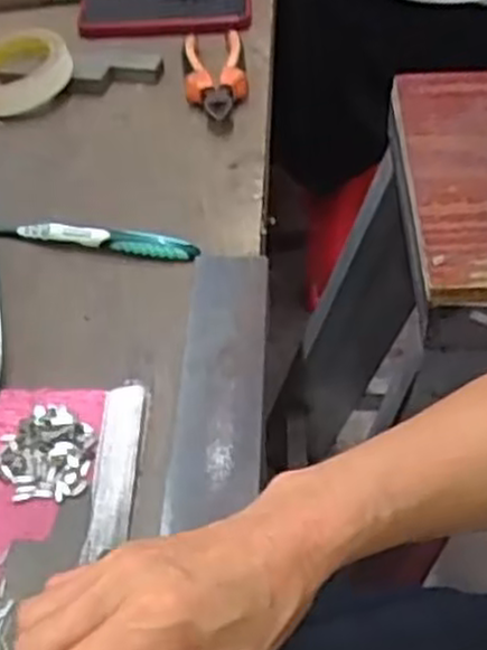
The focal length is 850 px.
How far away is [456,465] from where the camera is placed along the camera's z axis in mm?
383

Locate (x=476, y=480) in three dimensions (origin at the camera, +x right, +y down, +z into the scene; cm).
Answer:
(10.5, 7.0, 38.4)

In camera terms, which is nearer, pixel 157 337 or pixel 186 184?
pixel 157 337

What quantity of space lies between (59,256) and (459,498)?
330mm

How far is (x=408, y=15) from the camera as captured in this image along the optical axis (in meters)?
1.15

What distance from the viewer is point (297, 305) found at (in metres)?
1.58

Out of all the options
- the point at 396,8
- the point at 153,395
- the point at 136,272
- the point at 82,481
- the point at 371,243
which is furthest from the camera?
the point at 396,8

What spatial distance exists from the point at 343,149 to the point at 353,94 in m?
0.09

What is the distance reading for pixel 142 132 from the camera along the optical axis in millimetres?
696

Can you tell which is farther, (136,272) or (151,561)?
(136,272)

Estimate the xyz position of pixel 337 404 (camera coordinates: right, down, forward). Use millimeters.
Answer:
(130, 110, 1179)

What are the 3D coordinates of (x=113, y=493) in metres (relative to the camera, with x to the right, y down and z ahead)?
(-0.067, 0.087, 0.437)

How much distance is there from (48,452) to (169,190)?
264 millimetres

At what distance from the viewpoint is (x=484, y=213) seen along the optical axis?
651 millimetres

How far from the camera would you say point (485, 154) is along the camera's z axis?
715mm

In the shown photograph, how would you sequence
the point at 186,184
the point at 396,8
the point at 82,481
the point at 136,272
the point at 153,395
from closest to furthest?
the point at 82,481 → the point at 153,395 → the point at 136,272 → the point at 186,184 → the point at 396,8

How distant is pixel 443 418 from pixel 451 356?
0.24 meters

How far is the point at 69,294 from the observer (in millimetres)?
562

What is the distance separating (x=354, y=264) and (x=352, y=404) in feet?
0.99

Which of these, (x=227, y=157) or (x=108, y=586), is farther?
(x=227, y=157)

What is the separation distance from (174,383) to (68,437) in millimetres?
75

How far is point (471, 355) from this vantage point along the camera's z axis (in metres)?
0.64

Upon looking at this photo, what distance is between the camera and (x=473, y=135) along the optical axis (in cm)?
73.5
